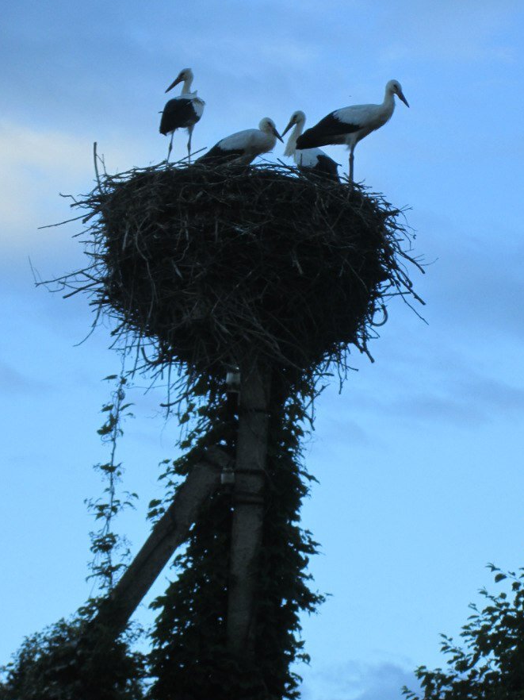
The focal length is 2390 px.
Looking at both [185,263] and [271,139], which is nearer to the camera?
[185,263]

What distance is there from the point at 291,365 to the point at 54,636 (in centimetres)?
349

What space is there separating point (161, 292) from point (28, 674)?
355cm

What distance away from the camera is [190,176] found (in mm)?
19054

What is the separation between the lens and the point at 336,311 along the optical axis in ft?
63.5

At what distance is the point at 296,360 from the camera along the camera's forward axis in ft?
63.2

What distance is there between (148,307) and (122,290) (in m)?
0.28

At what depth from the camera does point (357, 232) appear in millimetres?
19076

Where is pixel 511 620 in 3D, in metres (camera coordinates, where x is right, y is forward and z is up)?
(2.24, 21.42, -2.42)

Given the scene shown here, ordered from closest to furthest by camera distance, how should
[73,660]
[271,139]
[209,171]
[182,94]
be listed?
1. [73,660]
2. [209,171]
3. [271,139]
4. [182,94]

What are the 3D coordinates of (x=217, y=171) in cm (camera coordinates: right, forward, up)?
(-36, 1910, 142)

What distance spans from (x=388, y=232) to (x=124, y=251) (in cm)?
240

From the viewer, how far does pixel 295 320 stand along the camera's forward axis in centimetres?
1894

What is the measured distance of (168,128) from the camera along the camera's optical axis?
26779 mm

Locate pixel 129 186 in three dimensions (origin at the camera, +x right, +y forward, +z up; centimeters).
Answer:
(-107, 1939, 132)

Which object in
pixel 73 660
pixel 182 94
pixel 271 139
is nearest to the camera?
pixel 73 660

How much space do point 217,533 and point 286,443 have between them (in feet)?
3.58

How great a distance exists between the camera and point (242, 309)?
18.1 meters

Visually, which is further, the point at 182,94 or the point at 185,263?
the point at 182,94

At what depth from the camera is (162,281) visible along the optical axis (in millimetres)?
18460

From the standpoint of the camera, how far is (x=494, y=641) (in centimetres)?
2132

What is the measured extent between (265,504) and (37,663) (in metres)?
2.67
